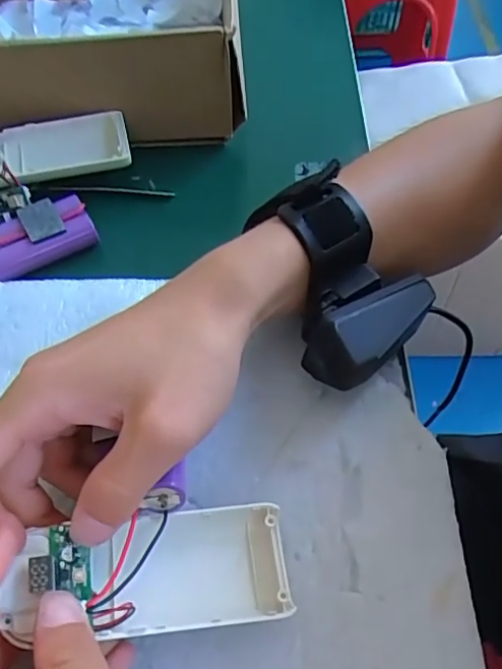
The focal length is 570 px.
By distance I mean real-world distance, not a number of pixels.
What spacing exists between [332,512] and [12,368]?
171 mm

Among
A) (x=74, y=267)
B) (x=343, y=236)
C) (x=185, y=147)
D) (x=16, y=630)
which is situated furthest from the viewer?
(x=185, y=147)

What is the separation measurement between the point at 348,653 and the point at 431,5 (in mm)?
1508

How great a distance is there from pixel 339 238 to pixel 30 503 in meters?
0.170

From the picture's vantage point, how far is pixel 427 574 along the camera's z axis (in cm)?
22.7

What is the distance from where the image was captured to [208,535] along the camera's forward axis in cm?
22.1

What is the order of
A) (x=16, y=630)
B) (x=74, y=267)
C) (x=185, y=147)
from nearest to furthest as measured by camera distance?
(x=16, y=630)
(x=74, y=267)
(x=185, y=147)

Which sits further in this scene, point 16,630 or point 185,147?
point 185,147

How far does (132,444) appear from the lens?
0.193 metres

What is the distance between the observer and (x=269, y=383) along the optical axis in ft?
0.921

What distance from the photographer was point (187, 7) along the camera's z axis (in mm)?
446

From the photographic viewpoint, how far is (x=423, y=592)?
22.4 cm

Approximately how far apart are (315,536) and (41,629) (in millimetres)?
113

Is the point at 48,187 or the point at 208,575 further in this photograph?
the point at 48,187

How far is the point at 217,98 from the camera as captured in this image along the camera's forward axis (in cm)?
37.0

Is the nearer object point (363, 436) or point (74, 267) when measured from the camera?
point (363, 436)

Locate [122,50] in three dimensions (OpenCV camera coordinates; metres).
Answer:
(-0.074, -0.162, 0.336)

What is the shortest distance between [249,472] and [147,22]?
1.142 feet

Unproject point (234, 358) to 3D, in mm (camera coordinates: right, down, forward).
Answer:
(-7, 9, 213)

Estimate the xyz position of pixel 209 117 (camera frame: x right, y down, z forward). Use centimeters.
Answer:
(-2.7, -13.9, 38.0)

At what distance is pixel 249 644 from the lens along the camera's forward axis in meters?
0.212

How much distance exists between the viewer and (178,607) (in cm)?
20.7

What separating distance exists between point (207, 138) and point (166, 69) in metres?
0.054
